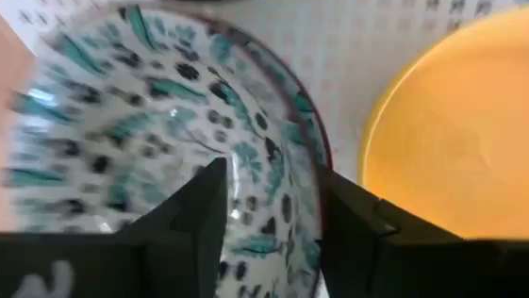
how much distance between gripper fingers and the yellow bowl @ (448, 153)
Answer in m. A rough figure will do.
0.10 meters.

